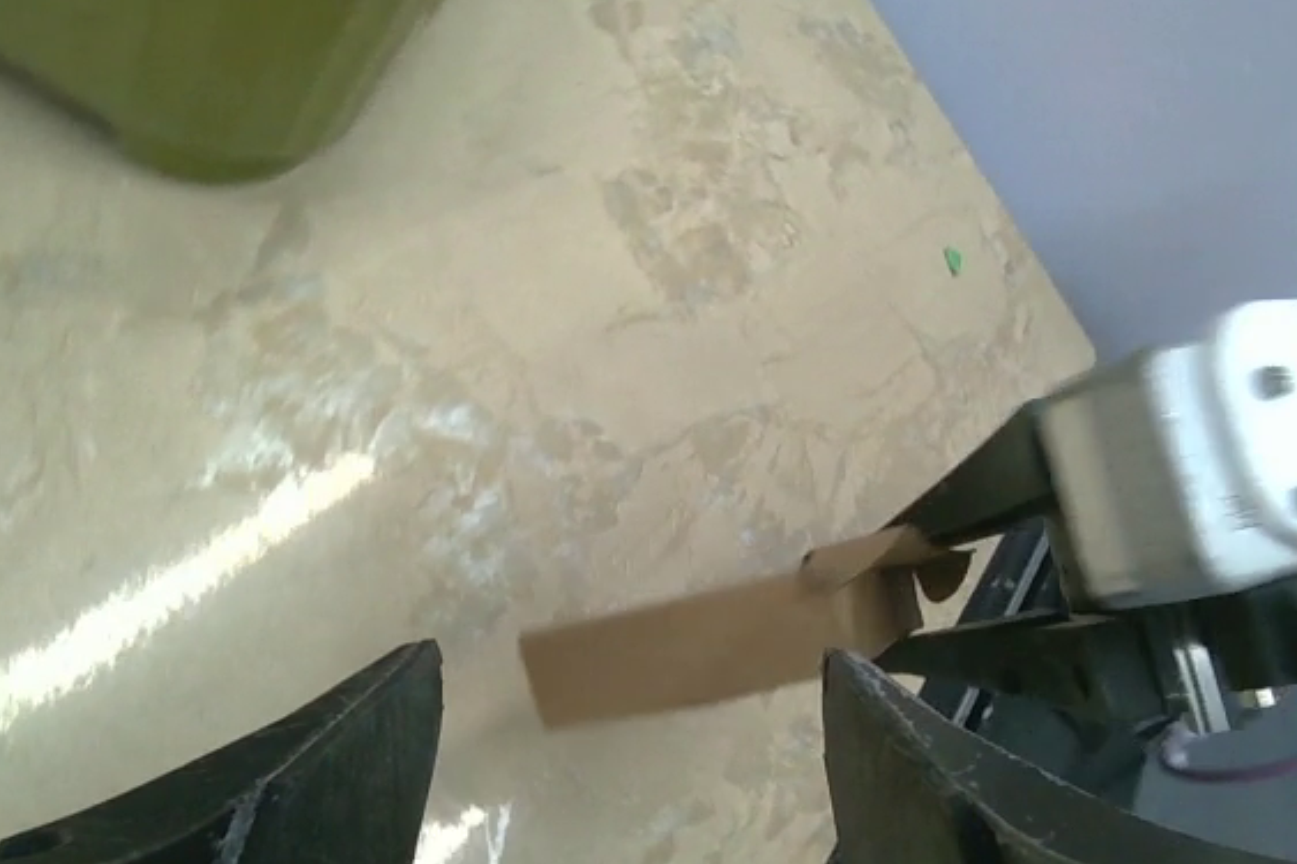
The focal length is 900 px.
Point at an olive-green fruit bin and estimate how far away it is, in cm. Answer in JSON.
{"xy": [226, 65], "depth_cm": 24.7}
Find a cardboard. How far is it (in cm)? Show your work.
Pixel: (713, 646)
Endpoints: (738, 585), (768, 689)
Size in pixels = sqrt((768 - 738)^2 + (689 - 585)^2) = 108 px
Physical size ≈ 2.5 cm
Distance = focal length * physical size / size in pixels = 900 * 2.5 / 108 = 20.8 cm
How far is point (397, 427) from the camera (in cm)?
32.3
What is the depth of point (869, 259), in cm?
55.5
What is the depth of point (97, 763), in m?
0.238
